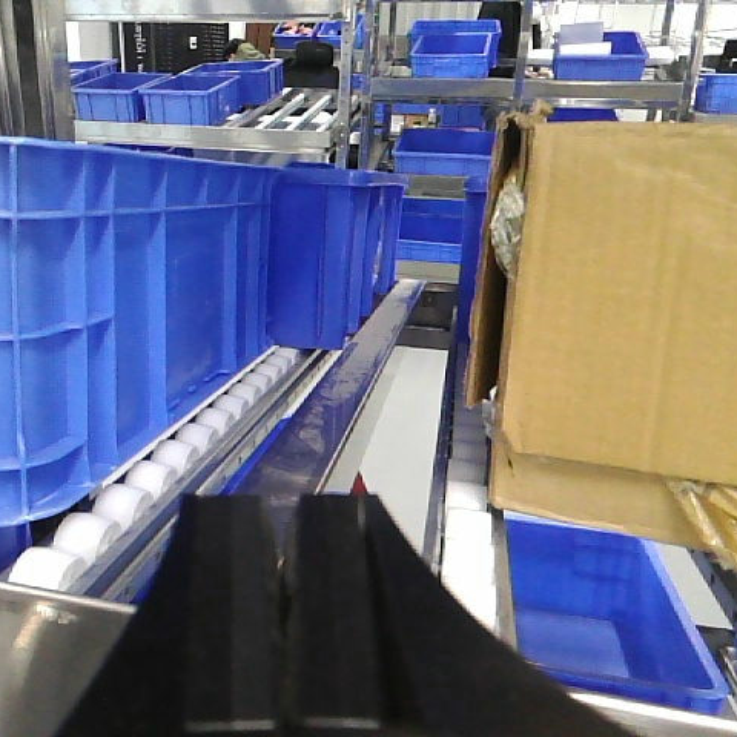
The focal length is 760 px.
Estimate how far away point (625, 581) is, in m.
1.257
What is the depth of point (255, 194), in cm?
67.0
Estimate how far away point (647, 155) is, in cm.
38.0
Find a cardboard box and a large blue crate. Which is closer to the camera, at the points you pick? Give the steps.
Cardboard box: pixel (622, 346), depth: about 39.2 cm
Large blue crate: pixel (602, 618), depth: about 128.3 cm
Depths: 39.2 < 128.3
Closer to the camera: cardboard box
